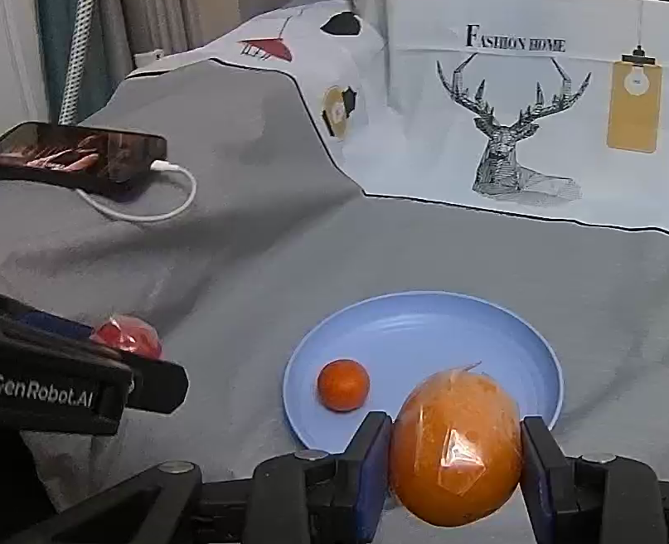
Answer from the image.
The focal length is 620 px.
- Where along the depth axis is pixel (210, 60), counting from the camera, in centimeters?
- 67.8 cm
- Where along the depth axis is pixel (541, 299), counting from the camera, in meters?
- 0.540 m
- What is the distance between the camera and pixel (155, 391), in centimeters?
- 20.6 cm
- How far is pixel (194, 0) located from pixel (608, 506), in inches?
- 50.8 in
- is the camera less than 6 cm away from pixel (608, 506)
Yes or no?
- No
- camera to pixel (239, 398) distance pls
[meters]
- 0.457 m
